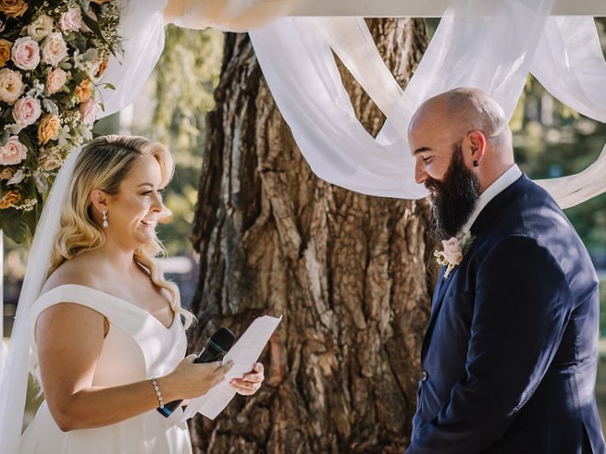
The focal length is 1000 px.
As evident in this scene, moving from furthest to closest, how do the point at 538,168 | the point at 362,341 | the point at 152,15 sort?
the point at 538,168
the point at 362,341
the point at 152,15

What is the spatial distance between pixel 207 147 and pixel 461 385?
2854 millimetres

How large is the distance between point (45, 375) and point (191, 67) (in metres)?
4.10

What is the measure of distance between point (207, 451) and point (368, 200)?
1.50m

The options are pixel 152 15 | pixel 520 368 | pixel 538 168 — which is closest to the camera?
pixel 520 368

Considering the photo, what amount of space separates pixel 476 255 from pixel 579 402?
0.54 m

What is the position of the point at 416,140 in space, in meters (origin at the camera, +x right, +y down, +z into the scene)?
(0.37, -0.28, 3.21)

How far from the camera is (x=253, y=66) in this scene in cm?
517

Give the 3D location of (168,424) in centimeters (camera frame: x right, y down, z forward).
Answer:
(-43, 64, 321)

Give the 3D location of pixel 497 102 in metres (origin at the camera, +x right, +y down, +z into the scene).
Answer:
(0.72, -0.46, 3.69)

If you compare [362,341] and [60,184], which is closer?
[60,184]

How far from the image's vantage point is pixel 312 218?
500 centimetres

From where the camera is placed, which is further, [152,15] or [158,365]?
[152,15]

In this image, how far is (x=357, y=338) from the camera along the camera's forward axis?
500 centimetres

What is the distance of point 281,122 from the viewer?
16.5ft

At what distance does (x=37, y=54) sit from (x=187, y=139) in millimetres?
3775

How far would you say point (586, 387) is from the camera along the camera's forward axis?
3042 mm

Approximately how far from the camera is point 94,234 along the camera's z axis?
3.11m

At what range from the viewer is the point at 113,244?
3177 millimetres

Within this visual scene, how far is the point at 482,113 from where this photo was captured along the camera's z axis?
10.4ft

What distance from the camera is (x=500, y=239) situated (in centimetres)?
296

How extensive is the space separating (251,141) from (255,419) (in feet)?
4.60

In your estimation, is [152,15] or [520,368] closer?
[520,368]
